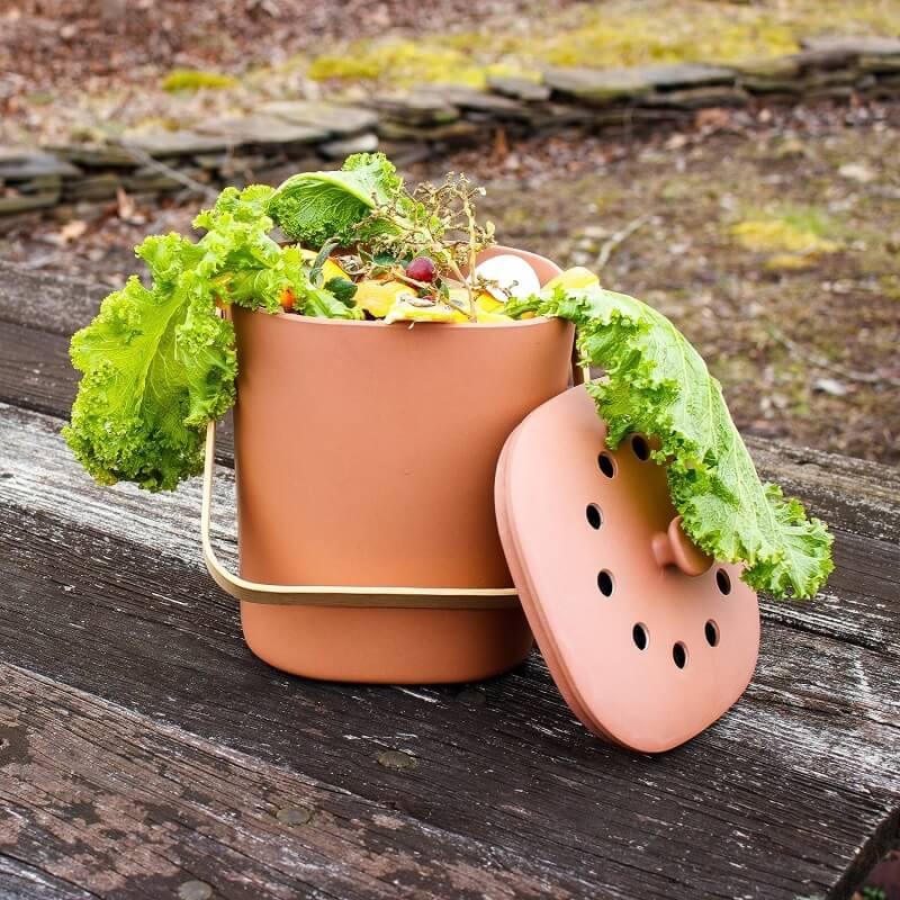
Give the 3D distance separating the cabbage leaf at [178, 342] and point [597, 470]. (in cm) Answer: approximately 24.8 centimetres
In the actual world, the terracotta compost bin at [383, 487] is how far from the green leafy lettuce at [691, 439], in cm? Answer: approximately 17.6 centimetres
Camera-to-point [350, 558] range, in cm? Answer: approximately 111.6 centimetres
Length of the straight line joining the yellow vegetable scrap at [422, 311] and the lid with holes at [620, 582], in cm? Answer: approximately 18.5 centimetres
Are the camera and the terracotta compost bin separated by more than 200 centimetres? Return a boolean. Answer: false
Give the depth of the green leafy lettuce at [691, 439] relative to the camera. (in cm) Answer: approximately 106.2 centimetres
